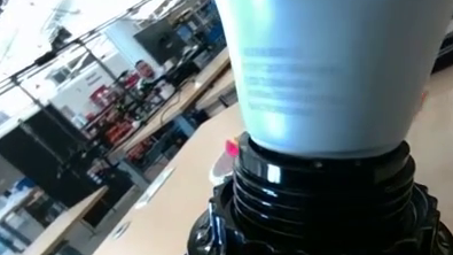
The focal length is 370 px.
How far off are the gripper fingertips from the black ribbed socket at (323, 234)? My estimate: 4.2 centimeters.
